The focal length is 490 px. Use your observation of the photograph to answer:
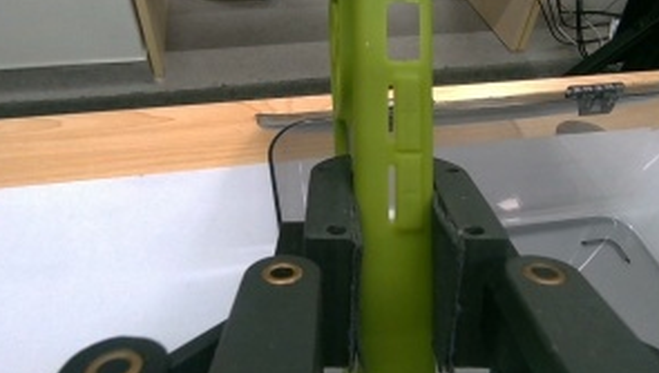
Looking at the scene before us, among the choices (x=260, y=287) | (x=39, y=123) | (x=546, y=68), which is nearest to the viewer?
(x=260, y=287)

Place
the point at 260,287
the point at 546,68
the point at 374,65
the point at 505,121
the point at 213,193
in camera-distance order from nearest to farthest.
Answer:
the point at 260,287
the point at 374,65
the point at 505,121
the point at 213,193
the point at 546,68

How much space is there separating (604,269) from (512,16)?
1516mm

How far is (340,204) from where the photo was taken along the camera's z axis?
8.8 cm

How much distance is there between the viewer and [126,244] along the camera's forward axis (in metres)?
0.28

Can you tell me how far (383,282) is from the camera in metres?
0.09

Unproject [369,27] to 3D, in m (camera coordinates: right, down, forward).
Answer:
(0.008, -0.030, 0.089)

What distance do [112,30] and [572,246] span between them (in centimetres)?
134.2

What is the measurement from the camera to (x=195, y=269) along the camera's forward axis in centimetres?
27.4

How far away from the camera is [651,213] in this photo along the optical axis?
11.49 inches

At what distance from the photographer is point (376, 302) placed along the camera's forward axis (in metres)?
0.09

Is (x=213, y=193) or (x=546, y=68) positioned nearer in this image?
(x=213, y=193)

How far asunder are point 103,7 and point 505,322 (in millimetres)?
1424

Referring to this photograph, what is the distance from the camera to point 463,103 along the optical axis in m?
0.23

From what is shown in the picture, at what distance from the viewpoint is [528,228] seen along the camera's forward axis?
0.30m

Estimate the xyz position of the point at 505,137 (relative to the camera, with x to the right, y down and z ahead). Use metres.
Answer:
(0.090, -0.025, 0.246)

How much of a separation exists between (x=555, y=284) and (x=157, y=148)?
0.34 m

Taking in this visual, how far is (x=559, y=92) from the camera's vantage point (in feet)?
0.79

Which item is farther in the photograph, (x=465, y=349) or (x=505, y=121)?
(x=505, y=121)

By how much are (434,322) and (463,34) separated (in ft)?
5.79

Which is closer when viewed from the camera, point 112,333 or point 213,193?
point 112,333

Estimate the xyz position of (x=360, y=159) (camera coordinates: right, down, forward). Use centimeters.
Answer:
(0.6, -0.5, 9.2)

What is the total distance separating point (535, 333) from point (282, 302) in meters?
0.03
